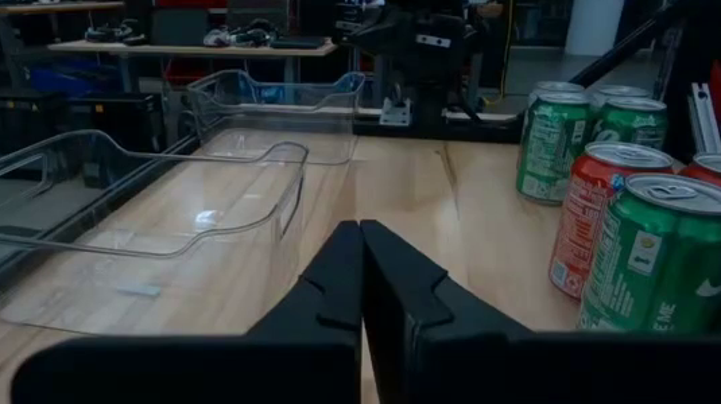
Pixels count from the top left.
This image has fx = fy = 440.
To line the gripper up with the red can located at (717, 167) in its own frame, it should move 266 millimeters right and 46 millimeters down.
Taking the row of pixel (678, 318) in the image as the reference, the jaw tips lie above it.
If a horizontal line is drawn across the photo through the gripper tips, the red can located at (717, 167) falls above it.
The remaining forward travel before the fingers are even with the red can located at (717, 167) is 183 millimeters.
